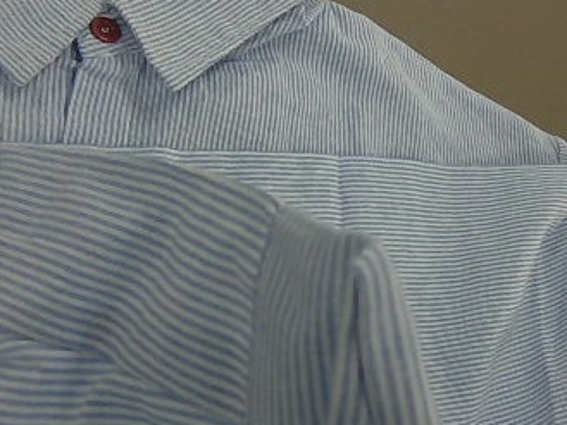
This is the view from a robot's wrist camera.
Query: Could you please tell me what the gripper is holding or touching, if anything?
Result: No gripper is visible, so it's unclear.
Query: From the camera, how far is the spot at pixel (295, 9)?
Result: 38.5 cm.
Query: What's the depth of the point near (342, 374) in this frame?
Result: 17.8 cm.
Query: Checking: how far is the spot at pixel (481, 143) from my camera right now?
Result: 43.7 cm.
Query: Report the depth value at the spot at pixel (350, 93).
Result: 40.4 cm.
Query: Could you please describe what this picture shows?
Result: A blue and white striped collared shirt with a dark red button at the neck lies against a brownish surface, with a blurry fold of similar striped fabric in the foreground.
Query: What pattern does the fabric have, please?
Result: Thin blue and white stripes
